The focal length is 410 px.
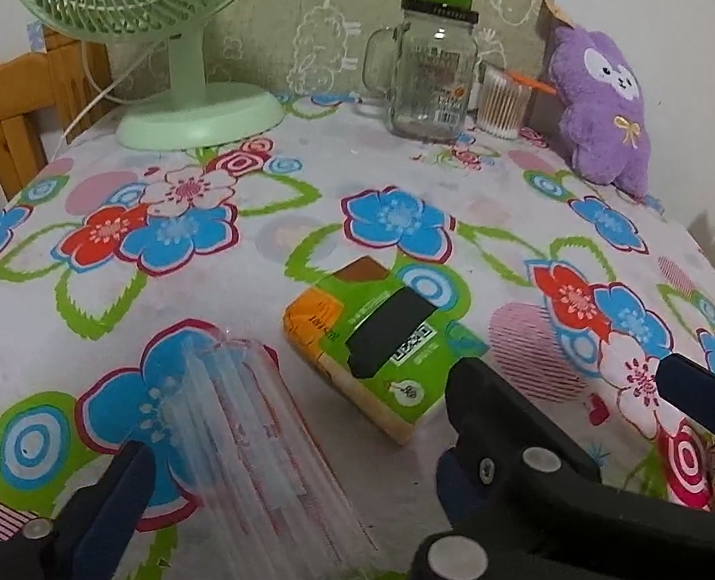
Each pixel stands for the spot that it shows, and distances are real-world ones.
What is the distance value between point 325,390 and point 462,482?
0.089 metres

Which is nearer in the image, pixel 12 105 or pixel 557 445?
pixel 557 445

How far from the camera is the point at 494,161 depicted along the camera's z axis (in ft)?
1.211

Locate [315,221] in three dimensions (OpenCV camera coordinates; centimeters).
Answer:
(-2.5, -4.3, 25.1)

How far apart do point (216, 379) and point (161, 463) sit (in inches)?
1.60

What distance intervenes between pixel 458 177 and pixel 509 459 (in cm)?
29.4

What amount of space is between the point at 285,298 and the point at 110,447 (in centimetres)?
10.7

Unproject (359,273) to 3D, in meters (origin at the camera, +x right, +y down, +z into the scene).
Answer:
(0.001, -0.007, 0.180)

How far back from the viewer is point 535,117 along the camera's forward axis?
487mm

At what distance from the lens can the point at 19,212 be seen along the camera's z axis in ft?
0.776

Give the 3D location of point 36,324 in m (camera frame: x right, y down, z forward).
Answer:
(-0.165, 0.013, 0.163)

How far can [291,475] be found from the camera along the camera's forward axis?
0.129 metres

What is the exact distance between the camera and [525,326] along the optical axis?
206 millimetres

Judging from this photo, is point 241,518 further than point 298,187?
No

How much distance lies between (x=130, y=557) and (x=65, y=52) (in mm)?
525

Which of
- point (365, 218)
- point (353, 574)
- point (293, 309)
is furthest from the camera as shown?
point (365, 218)

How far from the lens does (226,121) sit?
336 mm

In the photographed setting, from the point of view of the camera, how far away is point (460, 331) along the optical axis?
16.4 centimetres

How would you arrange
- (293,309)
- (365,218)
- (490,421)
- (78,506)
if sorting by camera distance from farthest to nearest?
(365,218) → (293,309) → (490,421) → (78,506)

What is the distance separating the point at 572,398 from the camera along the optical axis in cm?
17.5

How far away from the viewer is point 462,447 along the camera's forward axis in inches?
3.20

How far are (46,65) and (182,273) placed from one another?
16.80 inches
